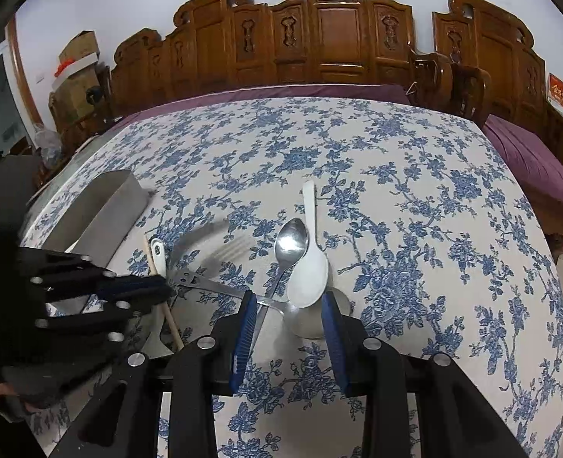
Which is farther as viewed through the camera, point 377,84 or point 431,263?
point 377,84

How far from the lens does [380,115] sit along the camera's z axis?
39.3cm

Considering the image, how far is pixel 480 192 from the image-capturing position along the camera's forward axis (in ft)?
0.743

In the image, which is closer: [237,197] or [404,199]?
[404,199]

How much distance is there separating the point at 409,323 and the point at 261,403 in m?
0.122

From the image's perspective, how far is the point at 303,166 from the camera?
29.7 centimetres

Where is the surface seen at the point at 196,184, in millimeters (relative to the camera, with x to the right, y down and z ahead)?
(-117, -63, 310)

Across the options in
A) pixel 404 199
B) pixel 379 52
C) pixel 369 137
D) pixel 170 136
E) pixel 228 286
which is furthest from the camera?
pixel 379 52

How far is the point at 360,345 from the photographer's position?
0.244ft

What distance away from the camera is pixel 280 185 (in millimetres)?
275

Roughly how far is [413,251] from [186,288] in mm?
210

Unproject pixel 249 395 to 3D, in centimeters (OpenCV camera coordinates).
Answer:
(-2.3, 11.4, 13.2)

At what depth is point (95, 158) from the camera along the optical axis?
546 mm

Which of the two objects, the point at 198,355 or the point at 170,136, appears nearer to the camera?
the point at 198,355

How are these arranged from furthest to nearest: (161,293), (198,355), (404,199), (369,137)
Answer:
(369,137)
(404,199)
(161,293)
(198,355)

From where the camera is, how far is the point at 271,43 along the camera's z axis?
92.7 cm

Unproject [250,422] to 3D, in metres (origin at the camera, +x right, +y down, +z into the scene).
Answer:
(-0.022, 0.129, 0.118)

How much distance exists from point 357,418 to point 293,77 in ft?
4.082

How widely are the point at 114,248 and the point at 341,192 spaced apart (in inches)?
11.20

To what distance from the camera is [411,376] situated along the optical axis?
0.059 metres

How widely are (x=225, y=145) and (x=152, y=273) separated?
0.810 ft

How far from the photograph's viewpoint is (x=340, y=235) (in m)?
0.214

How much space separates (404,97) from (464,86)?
29.7 cm
